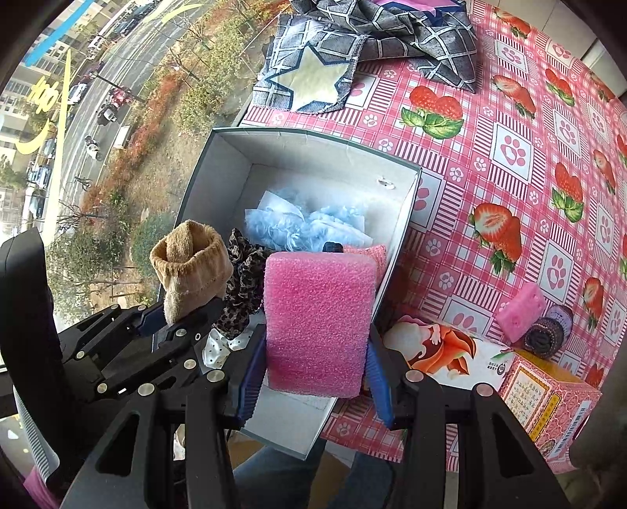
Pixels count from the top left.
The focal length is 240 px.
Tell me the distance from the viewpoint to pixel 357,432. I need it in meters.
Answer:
0.26 meters
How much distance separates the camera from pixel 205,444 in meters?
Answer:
0.04 meters
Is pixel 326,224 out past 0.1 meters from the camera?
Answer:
yes
